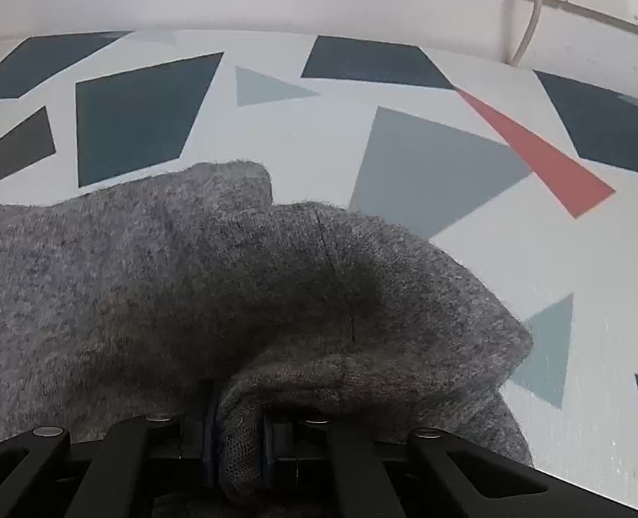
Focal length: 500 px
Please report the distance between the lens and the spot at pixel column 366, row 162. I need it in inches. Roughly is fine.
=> 11
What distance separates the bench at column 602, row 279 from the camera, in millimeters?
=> 234
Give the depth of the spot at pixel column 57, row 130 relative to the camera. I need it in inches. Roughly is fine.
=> 11
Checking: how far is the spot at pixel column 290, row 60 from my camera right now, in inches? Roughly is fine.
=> 14
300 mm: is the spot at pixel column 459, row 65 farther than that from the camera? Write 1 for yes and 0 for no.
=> 1
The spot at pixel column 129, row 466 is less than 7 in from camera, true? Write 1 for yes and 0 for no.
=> 1
